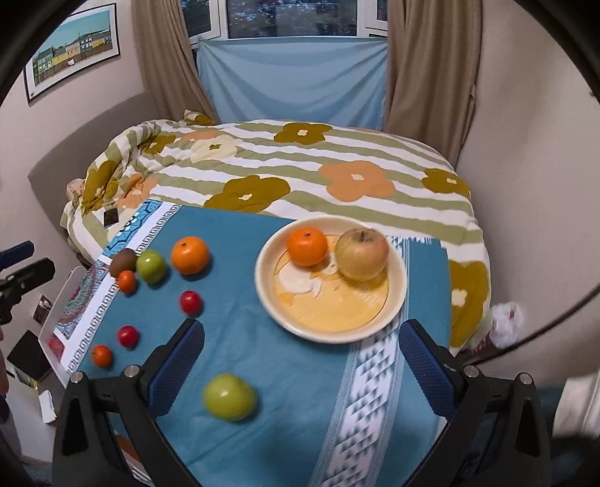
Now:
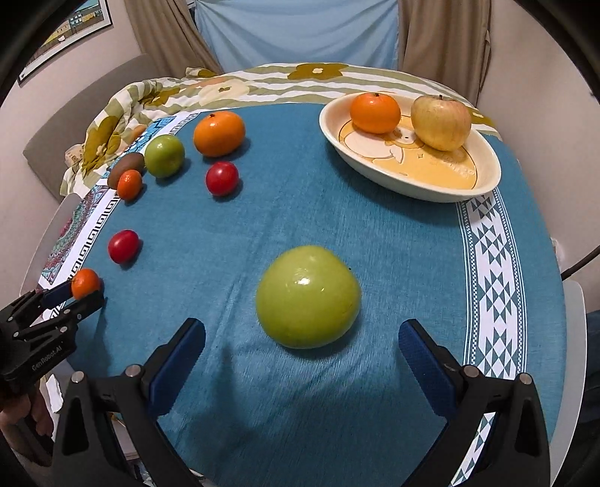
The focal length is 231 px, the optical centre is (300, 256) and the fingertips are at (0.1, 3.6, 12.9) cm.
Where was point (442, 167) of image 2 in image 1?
[353, 298]
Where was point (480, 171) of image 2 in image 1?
[389, 297]
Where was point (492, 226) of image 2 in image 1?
[383, 349]
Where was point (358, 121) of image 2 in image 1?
[292, 255]
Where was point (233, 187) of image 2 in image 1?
[196, 311]
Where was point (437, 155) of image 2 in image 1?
[353, 285]
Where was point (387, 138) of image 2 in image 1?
[315, 269]
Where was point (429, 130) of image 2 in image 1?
[346, 267]
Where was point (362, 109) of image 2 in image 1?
[295, 247]
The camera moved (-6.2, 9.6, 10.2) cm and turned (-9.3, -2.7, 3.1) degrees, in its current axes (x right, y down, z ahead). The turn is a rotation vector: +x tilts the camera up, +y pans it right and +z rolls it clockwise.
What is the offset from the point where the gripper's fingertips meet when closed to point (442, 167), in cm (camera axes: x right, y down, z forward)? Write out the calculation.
Same point in image 1: (353, 298)
Lens distortion: too large to triangulate
Depth ≈ 19.3 cm
Right of the camera ≈ 14.7 cm
Down from the camera ≈ -9.2 cm
Offset = (right, down, depth) - fingertips = (14.7, -9.2, 19.3) - (0.1, 3.6, 12.9) = (14.6, -12.8, 6.4) cm
Would the fingertips close on that exact spot? no
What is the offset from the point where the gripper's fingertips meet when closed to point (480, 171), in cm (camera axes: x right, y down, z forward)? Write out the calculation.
Same point in image 1: (389, 297)
Lens distortion: too large to triangulate
Depth ≈ 17.9 cm
Right of the camera ≈ 19.3 cm
Down from the camera ≈ -9.2 cm
Offset = (right, down, depth) - fingertips = (19.3, -9.2, 17.9) - (0.1, 3.6, 12.9) = (19.2, -12.8, 5.0) cm
Would the fingertips close on that exact spot? no
